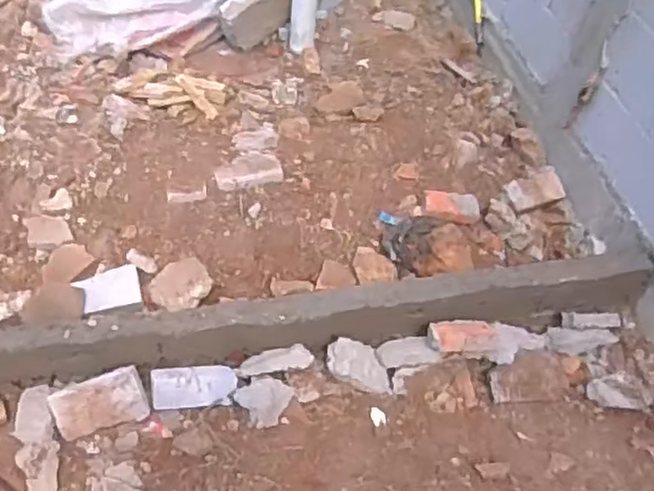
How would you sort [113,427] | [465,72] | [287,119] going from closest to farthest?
[113,427], [287,119], [465,72]

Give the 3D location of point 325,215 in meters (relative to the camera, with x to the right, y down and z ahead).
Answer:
(-0.010, -0.082, 1.819)

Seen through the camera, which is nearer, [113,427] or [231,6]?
[113,427]

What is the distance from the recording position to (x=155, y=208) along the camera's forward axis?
1.731 metres

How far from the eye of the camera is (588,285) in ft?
5.535

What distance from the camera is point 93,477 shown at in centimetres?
131.8

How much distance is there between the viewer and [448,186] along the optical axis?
1.914 metres

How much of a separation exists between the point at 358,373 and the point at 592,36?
110.2cm

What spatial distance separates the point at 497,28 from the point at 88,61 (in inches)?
53.00

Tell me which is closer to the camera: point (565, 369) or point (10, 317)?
point (10, 317)

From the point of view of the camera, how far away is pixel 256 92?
2.061 m

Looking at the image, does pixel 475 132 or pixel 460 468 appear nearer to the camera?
pixel 460 468

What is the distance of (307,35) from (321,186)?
612mm

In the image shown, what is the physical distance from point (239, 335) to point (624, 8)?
124.8 cm

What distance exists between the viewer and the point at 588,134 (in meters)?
1.923

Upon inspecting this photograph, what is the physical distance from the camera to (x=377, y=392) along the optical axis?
1625 millimetres

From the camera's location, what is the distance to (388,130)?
1.967 meters

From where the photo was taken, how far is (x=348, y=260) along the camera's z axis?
5.776 ft

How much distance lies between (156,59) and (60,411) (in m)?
1.196

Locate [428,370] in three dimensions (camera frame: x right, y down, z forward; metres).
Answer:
(0.250, 0.316, 1.664)

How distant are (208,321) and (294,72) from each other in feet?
3.242

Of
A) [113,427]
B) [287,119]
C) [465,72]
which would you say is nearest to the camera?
[113,427]

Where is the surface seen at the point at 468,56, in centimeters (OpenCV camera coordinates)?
(46.4, -62.7, 227.3)
